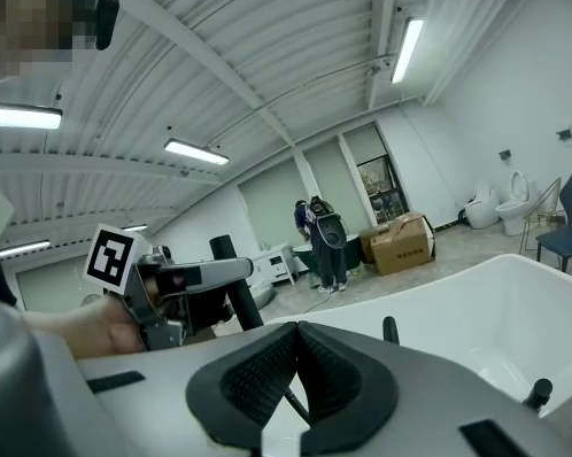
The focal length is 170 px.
**Question:** What's the z-distance of the point at (373, 277) from the camera in centimeters? No need to be exact.
**Answer:** 221 cm

**Question:** What's the length of the vector from the point at (373, 277) to the point at (267, 152) in centimeters? No need to be exact.
**Answer:** 311 cm

**Question:** Distance from camera to the point at (200, 199): does it exceed 600 cm? Reply YES or NO.
**Answer:** NO

**Question:** Compute the depth of the point at (167, 333) in camera coordinates. Answer in centimeters. No need to be exact.
**Answer:** 15 cm

**Question:** need distance the point at (213, 215) to the point at (167, 333)
Answer in centimeters. No need to be exact.
**Answer:** 463 cm

**Question:** Let me know the depth of the point at (402, 200). Answer in centimeters. No need to be exact.
**Answer:** 315 cm

**Question:** For the log: distance between the point at (200, 199) and the point at (402, 200) in centimeters? No need to be exact.
**Answer:** 490 cm

